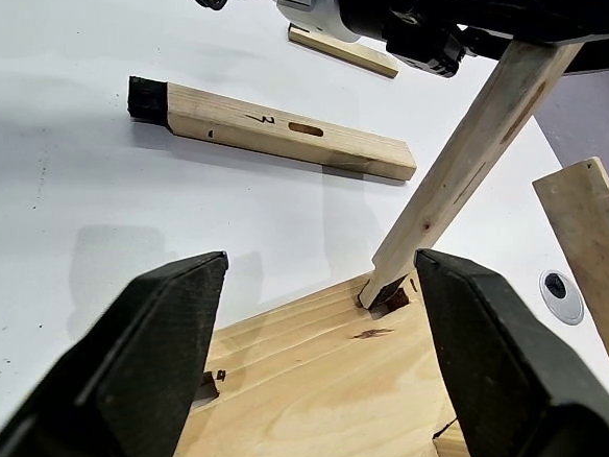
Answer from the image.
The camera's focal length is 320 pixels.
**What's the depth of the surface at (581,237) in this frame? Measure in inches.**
Roughly 4.8 inches from the viewpoint.

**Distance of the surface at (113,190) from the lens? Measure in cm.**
I'd say 21.8 centimeters.

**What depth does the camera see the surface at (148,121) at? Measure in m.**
About 0.249 meters from the camera.

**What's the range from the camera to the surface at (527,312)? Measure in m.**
Its depth is about 0.062 meters.

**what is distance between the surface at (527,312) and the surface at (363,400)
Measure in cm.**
It's about 14.4 centimeters.

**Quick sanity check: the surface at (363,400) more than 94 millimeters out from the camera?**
Yes

